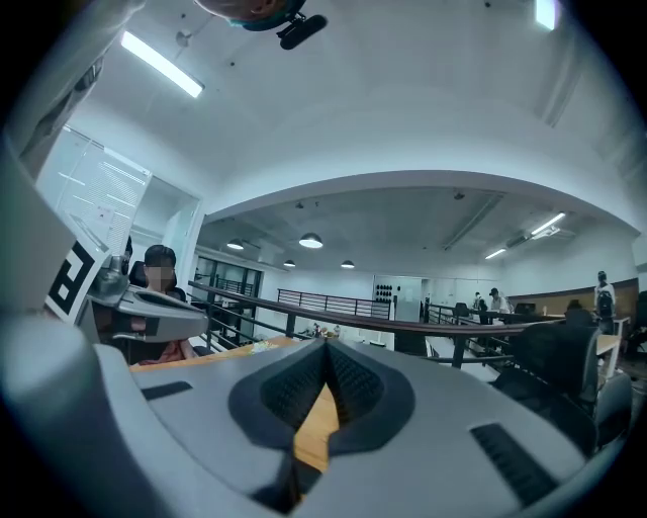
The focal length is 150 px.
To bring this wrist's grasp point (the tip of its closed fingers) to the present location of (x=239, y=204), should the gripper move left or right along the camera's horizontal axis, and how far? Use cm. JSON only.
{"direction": "left", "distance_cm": 119.6}

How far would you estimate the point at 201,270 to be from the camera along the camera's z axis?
440.5cm

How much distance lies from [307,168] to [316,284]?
5507 mm

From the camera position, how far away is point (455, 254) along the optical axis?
4.578 meters

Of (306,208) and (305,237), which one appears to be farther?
(306,208)

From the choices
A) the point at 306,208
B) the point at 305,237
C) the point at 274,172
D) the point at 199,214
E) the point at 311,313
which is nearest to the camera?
the point at 311,313

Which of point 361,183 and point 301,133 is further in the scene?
point 301,133

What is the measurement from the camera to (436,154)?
38.52 inches

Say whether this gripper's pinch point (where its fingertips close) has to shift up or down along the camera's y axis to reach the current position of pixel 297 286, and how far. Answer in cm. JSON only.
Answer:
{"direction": "down", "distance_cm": 105.7}

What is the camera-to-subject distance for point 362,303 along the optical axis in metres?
5.894

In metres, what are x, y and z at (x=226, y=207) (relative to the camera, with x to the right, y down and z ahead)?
(-1.468, -0.809, 1.948)

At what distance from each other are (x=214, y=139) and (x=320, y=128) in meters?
1.952

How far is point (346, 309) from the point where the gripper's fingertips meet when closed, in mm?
6267

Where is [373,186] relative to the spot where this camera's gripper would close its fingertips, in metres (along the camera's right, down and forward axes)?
(0.448, -0.765, 1.200)

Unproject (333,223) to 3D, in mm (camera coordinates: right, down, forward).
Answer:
(189, -1117, 4213)

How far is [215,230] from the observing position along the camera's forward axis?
410.8cm

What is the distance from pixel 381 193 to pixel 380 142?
5.967 ft

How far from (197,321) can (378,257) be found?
5.812 m

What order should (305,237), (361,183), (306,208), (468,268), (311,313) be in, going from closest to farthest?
(311,313)
(361,183)
(305,237)
(306,208)
(468,268)

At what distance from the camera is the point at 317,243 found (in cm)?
322.8

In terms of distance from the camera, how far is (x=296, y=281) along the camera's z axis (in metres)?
6.953

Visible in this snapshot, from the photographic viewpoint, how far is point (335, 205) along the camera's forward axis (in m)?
3.485

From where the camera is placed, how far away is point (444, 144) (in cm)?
96.7

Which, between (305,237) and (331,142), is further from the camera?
(305,237)

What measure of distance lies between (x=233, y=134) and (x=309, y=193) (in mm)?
2080

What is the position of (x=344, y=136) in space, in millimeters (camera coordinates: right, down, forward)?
(195, -1384, 1380)

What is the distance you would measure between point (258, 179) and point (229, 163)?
137.9 cm
